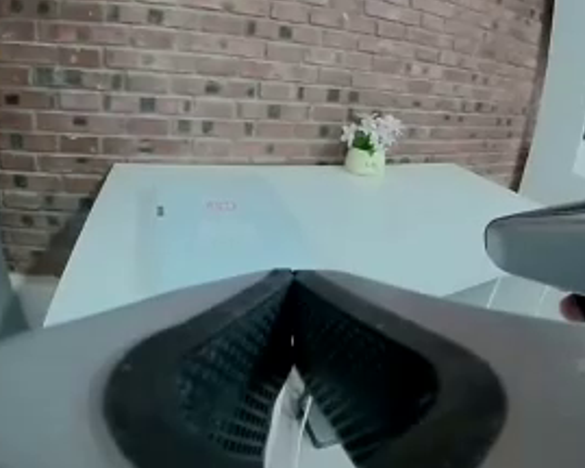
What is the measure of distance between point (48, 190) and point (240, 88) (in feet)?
2.017

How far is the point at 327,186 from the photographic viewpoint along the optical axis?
911mm

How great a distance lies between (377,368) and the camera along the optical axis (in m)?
0.079

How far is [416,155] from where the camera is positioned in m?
1.190

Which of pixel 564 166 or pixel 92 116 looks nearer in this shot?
pixel 92 116

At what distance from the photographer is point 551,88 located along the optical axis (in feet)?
3.967

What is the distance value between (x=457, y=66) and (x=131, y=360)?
4.461 ft

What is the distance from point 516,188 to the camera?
5.246ft

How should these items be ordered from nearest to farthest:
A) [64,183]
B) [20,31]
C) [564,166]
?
[20,31] < [64,183] < [564,166]

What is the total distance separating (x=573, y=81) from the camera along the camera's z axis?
3.622ft

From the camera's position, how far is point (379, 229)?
0.732 m

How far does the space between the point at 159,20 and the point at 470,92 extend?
1184mm

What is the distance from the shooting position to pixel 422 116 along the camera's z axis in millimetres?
1111

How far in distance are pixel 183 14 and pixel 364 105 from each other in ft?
2.066

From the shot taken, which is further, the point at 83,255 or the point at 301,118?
the point at 301,118

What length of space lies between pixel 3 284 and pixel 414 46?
1480 mm

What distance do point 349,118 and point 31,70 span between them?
933mm

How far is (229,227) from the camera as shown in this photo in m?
0.565

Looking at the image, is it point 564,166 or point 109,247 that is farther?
point 564,166

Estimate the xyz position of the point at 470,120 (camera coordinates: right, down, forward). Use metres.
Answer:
(0.755, -0.429, 1.223)

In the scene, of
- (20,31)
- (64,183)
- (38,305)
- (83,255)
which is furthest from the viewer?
(38,305)

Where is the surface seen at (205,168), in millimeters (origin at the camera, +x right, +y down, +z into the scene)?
(-243, -173, 890)

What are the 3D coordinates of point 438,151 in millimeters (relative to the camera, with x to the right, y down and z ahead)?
(585, -302, 1226)
